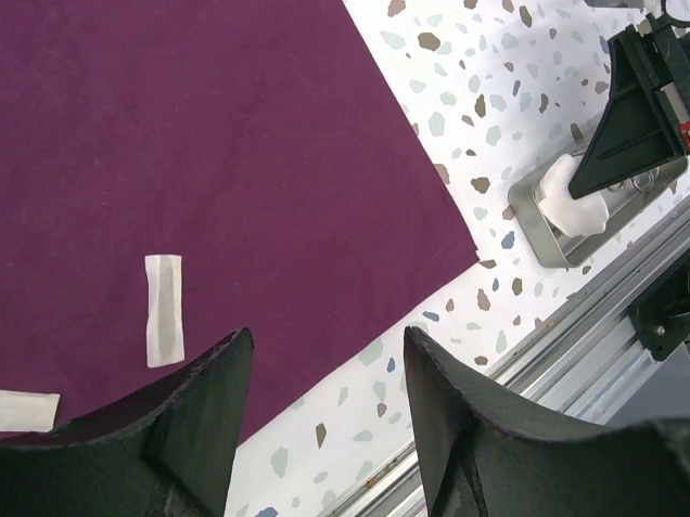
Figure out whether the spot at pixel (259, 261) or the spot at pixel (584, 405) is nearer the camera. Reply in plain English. The spot at pixel (259, 261), I think.
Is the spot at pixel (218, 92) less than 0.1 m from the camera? no
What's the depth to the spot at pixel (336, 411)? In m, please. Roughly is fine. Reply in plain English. 0.32 m.
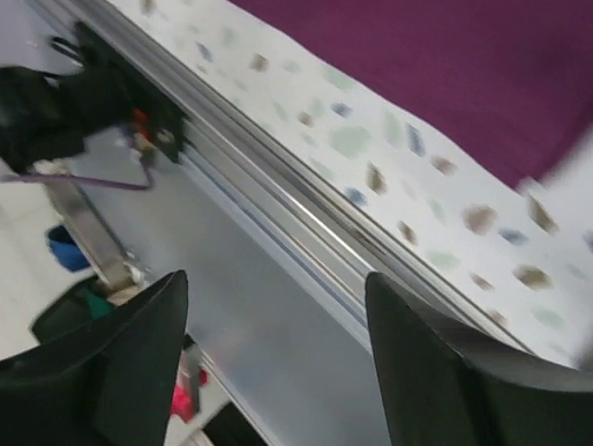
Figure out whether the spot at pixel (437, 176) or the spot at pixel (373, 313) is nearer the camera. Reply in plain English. The spot at pixel (373, 313), I think.
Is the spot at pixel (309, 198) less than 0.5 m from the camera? yes
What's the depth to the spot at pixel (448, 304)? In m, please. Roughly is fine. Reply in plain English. 0.29 m.
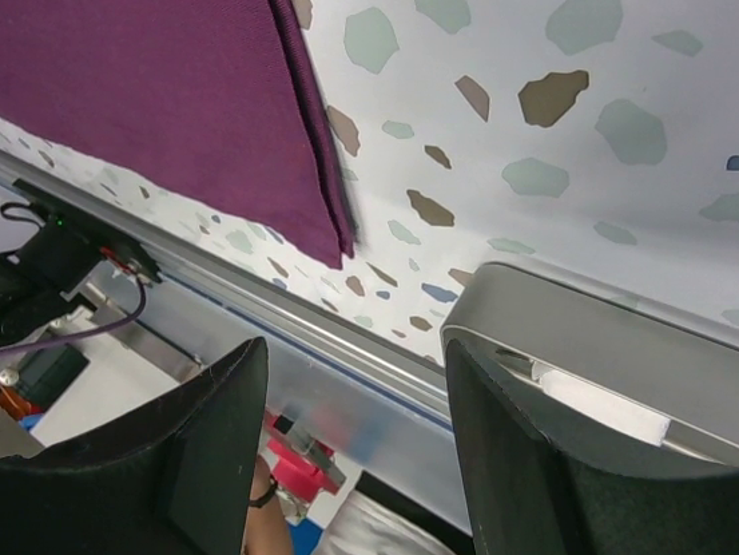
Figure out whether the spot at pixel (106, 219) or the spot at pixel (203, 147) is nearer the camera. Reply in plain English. The spot at pixel (203, 147), I think.
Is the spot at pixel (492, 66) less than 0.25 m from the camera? yes
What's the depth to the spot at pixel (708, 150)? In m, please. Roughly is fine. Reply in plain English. 0.11 m.
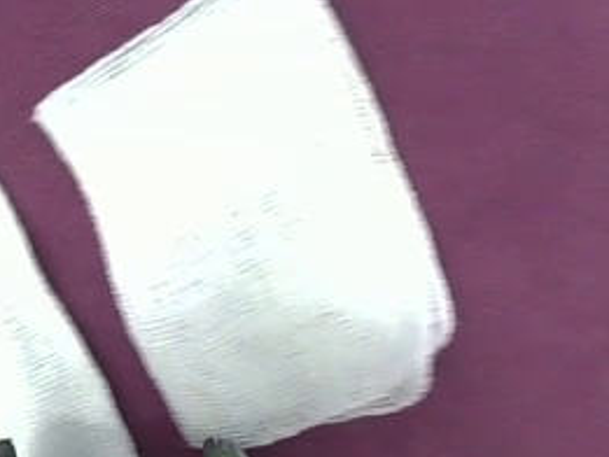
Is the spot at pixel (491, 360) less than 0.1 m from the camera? no
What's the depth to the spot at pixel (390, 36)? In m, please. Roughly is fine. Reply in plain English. 0.14 m.
